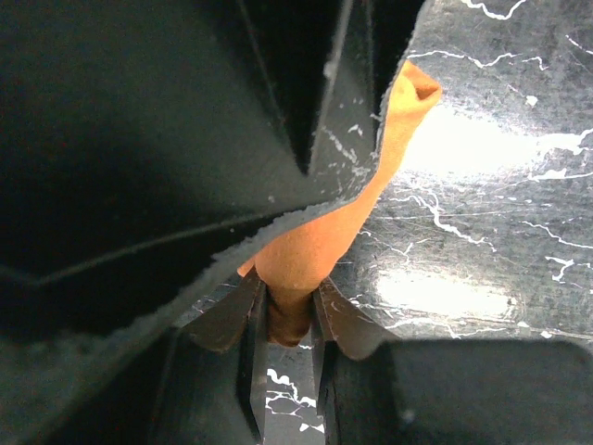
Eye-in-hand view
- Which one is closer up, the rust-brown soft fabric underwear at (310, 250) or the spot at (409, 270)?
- The rust-brown soft fabric underwear at (310, 250)
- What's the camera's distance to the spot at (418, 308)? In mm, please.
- 158 mm
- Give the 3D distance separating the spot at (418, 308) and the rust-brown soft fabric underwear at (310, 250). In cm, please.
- 7.7 cm
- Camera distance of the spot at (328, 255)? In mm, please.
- 108 mm
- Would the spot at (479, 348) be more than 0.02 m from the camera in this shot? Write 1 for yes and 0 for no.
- 1
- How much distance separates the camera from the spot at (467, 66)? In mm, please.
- 138 mm
